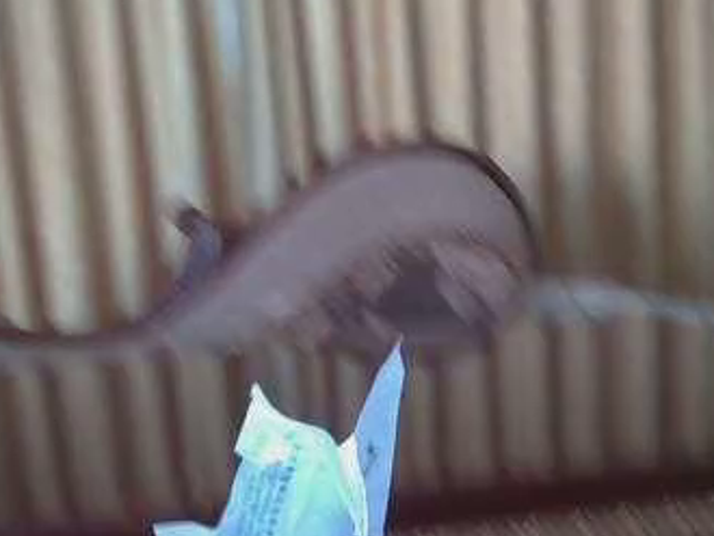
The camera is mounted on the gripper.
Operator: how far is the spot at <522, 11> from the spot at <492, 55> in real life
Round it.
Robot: 15 cm.
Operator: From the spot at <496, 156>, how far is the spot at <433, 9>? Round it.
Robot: 46 cm.
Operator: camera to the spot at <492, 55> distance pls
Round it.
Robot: 259 cm.
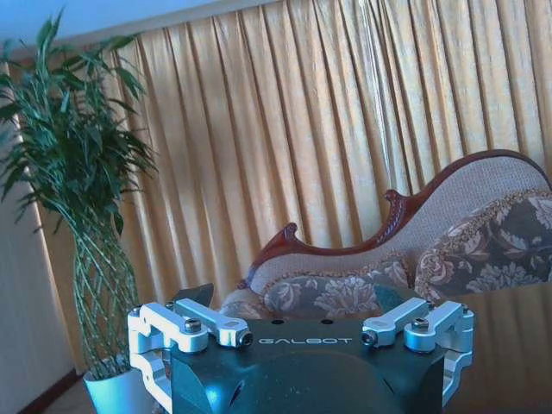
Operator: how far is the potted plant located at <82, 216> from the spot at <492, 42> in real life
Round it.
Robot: 274 cm.
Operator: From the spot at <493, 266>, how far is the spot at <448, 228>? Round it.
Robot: 28 cm.
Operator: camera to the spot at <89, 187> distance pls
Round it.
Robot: 168 cm.
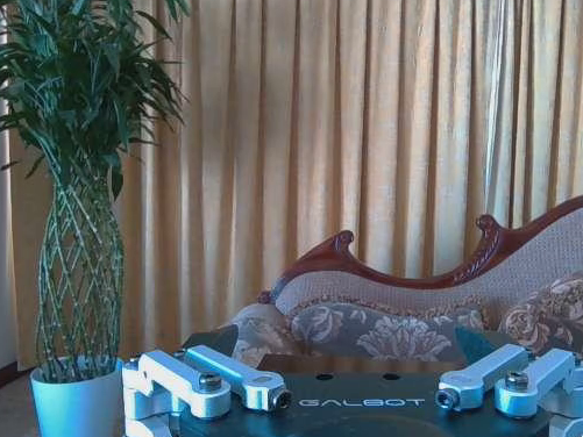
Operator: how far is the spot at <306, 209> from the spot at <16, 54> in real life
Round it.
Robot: 137 cm.
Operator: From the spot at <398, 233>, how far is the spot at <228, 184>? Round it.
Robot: 92 cm.
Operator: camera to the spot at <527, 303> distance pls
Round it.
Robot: 153 cm.
